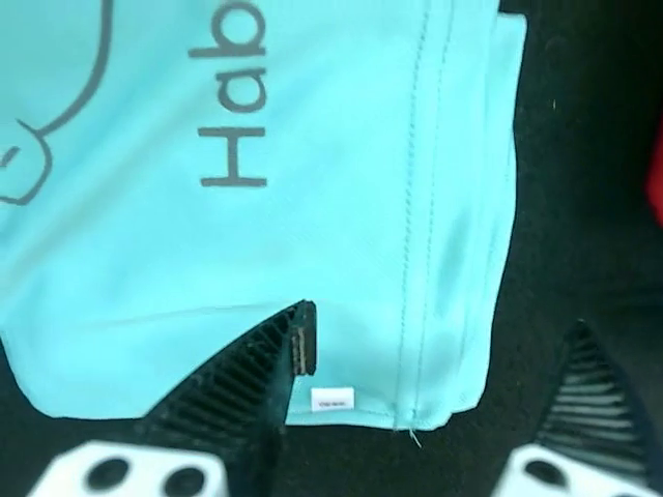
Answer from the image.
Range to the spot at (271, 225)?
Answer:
153 mm.
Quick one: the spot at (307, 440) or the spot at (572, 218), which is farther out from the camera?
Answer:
The spot at (307, 440).
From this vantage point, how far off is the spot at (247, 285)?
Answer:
158 mm.
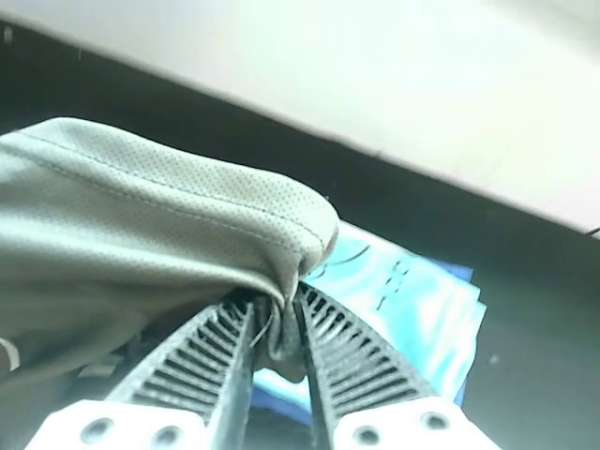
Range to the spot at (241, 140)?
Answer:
469 mm.
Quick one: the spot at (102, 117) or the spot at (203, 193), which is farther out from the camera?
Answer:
The spot at (102, 117).
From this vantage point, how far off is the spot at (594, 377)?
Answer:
477 mm.
